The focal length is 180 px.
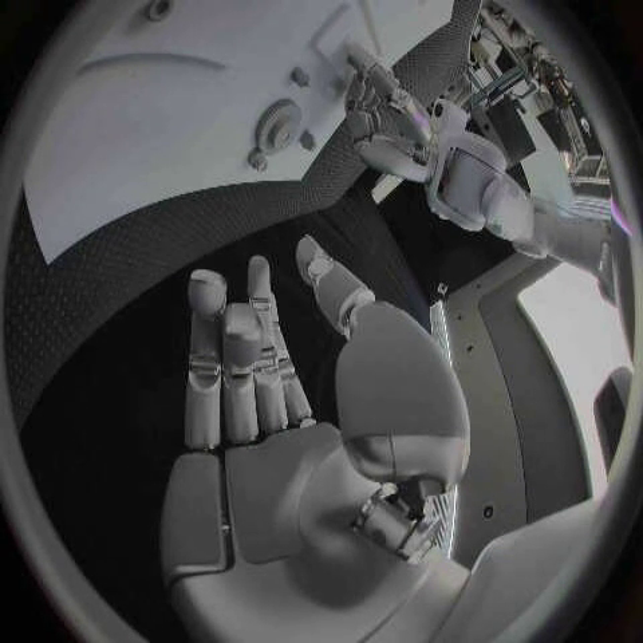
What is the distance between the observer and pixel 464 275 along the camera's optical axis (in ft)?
6.360

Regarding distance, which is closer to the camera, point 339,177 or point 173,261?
point 173,261

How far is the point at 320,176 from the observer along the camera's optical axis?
390mm

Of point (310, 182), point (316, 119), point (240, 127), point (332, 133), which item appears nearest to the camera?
point (240, 127)

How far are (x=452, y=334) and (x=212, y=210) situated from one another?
2.322 meters

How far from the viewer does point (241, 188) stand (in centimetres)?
22.2

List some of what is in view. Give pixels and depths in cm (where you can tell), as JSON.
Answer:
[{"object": "bare palm", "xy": [287, 470]}, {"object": "disc", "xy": [281, 126], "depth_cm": 15.0}]

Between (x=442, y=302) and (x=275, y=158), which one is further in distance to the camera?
(x=442, y=302)

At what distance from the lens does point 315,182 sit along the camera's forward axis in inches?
15.78

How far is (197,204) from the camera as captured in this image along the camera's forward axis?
17.4 cm

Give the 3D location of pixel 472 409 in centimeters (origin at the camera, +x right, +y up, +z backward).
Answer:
(127.8, -59.1, -109.5)

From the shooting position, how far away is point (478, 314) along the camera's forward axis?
155.0 cm

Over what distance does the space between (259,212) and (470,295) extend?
255.9 cm

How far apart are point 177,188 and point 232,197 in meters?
0.103

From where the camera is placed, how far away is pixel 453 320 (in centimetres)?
184.7

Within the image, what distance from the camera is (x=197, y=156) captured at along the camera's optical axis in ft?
0.393

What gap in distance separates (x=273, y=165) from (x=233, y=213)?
0.292 feet

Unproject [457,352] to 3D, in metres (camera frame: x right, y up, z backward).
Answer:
(1.477, -0.277, -1.557)
